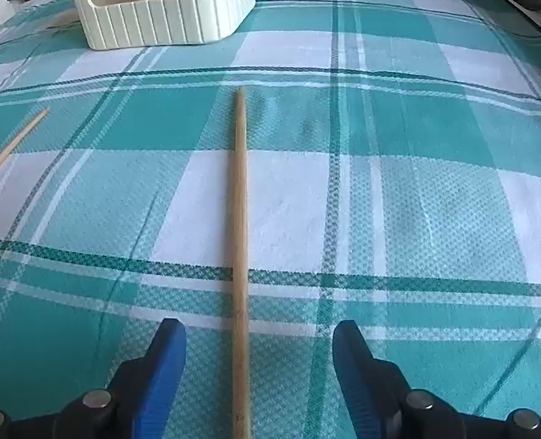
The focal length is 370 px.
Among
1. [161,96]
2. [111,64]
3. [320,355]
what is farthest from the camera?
[111,64]

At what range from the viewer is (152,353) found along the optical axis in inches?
3.71

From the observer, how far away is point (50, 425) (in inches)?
2.61

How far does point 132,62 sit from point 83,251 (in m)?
0.203

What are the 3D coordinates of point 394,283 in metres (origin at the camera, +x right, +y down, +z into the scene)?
(0.053, 0.027, 0.150)

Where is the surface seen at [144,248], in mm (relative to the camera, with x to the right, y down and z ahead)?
(-59, 14, 167)

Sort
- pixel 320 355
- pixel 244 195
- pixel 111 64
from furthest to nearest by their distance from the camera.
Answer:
pixel 111 64, pixel 244 195, pixel 320 355

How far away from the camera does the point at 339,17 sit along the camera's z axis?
33.1 cm

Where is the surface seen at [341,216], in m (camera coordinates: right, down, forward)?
(0.034, -0.001, 0.174)

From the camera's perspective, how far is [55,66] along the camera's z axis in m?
0.315

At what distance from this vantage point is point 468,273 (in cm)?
15.0

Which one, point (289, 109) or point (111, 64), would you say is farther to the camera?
point (111, 64)

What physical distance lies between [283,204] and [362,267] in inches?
1.95

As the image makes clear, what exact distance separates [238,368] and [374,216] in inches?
3.69

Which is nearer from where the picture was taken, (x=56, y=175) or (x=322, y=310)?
(x=322, y=310)

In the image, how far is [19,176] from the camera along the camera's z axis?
8.20 inches

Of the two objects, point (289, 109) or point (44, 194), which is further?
point (289, 109)

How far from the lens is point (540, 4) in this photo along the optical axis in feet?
0.999

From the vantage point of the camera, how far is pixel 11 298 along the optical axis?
149mm

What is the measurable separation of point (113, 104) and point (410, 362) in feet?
0.825

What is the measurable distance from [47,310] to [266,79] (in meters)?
0.206

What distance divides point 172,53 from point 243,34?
67 mm

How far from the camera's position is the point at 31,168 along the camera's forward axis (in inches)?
8.33
